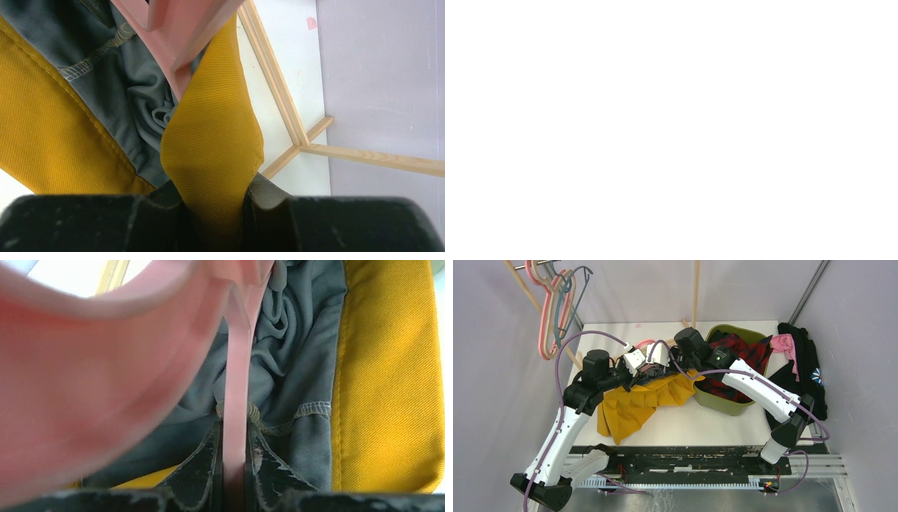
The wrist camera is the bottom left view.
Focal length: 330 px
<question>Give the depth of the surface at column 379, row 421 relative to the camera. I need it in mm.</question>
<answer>132</answer>
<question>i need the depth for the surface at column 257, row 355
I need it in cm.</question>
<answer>16.0</answer>
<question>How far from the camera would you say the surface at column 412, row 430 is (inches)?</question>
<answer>5.0</answer>
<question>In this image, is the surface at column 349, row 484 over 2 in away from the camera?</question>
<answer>yes</answer>
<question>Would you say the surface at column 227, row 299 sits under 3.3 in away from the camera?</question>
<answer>no</answer>
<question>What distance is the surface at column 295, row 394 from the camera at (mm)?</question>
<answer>154</answer>
